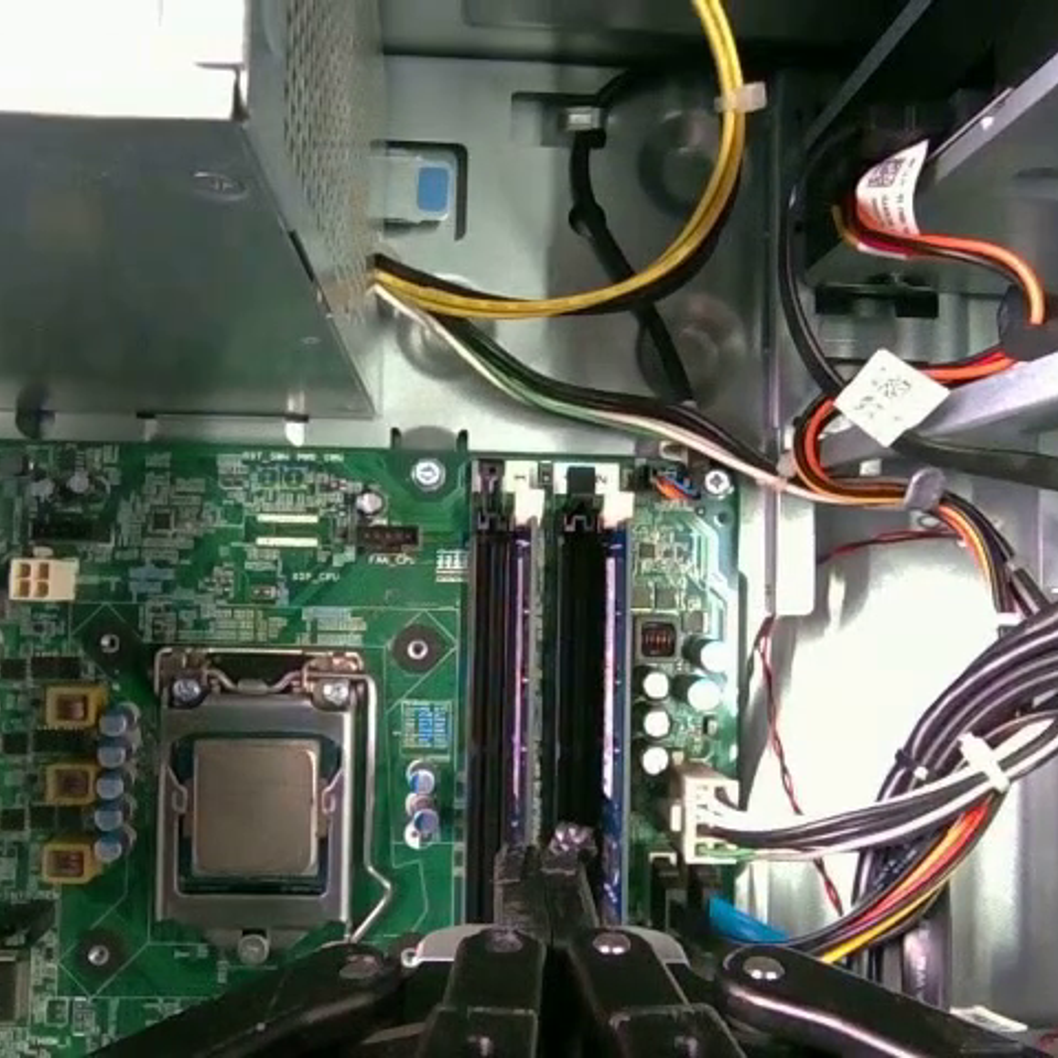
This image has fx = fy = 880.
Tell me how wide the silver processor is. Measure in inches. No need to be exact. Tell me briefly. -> Measured across, the silver processor comes to 1 inch.
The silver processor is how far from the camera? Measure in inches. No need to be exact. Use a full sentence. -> Judging by eye, the silver processor is 8 inches from the camera.
